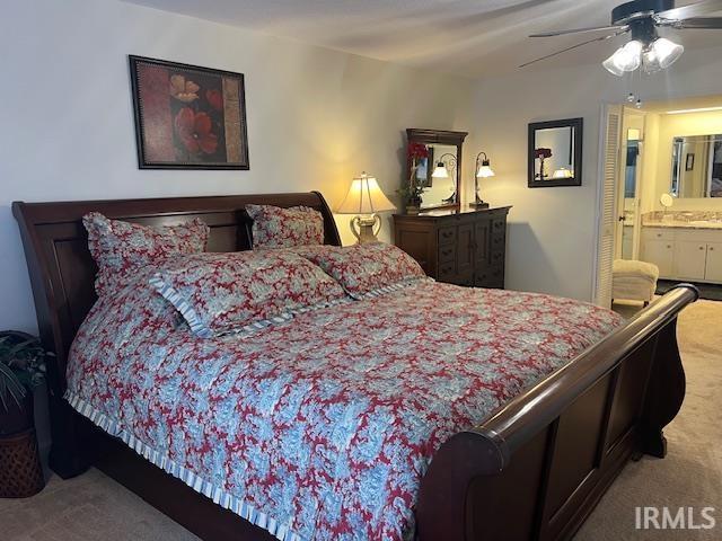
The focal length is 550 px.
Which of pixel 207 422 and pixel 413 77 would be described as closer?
pixel 207 422

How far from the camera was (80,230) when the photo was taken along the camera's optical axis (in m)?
2.69

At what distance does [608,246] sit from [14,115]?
4892 millimetres

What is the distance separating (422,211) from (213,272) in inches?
107

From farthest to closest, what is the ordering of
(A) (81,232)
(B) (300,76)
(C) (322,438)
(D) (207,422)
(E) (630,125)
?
(E) (630,125)
(B) (300,76)
(A) (81,232)
(D) (207,422)
(C) (322,438)

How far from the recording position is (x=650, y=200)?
702 centimetres

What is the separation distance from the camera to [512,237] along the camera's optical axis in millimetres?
5703

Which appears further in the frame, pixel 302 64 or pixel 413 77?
pixel 413 77

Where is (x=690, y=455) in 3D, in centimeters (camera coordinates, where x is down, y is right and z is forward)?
(91, 163, 270)

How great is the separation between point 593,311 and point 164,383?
6.24ft

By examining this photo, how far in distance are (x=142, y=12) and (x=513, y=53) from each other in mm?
2744

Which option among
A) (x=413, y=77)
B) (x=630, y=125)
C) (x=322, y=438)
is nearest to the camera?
(x=322, y=438)

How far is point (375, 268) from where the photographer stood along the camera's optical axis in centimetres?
312

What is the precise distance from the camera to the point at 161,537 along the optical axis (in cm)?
219

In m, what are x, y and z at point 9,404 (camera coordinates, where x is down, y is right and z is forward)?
(0.58, -1.54, 2.40)

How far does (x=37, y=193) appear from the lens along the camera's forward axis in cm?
267

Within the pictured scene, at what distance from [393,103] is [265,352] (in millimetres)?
3157

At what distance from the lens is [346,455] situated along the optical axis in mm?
1471

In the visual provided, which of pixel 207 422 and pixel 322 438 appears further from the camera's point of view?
pixel 207 422

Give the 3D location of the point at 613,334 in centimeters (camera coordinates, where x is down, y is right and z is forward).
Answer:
(22, 87, 189)

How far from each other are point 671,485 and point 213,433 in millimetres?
2026

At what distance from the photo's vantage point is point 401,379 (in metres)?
1.71

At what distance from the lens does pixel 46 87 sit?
2.66 metres
